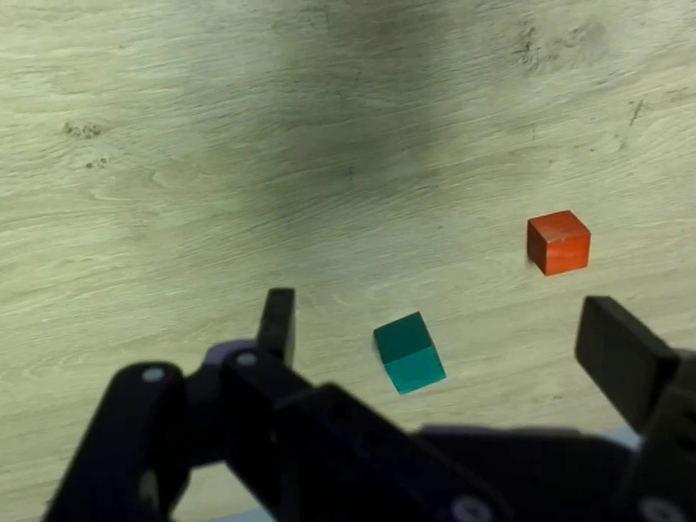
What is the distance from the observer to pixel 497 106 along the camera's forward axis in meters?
0.417

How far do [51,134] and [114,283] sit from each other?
0.137m

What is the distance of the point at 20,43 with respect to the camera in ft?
1.087

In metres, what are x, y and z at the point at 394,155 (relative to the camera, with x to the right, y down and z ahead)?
(0.036, -0.084, 0.426)

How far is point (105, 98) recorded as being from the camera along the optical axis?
359mm

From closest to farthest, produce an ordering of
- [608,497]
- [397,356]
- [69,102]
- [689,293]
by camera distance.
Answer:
1. [608,497]
2. [69,102]
3. [397,356]
4. [689,293]

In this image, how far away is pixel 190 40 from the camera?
0.348 metres

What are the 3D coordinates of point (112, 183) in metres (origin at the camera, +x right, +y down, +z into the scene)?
(-0.178, -0.059, 0.396)

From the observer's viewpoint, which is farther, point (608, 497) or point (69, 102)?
point (69, 102)

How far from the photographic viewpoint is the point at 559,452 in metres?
0.094

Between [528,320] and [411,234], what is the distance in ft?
0.605

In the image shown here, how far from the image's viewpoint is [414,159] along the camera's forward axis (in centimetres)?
43.1

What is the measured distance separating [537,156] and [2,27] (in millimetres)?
399

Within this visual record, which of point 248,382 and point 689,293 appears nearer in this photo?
point 248,382

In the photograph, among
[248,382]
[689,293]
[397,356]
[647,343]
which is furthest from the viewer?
[689,293]

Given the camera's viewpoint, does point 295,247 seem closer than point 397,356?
Yes

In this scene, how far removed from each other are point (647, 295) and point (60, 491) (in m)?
0.611

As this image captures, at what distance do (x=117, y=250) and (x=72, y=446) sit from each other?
0.268 metres

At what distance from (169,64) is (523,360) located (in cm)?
47.2

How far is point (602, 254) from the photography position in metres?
0.529

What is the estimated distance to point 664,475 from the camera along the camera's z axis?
0.255 ft

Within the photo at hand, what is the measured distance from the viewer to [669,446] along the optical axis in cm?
8.6

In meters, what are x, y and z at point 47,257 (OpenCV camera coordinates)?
(-0.245, -0.003, 0.424)
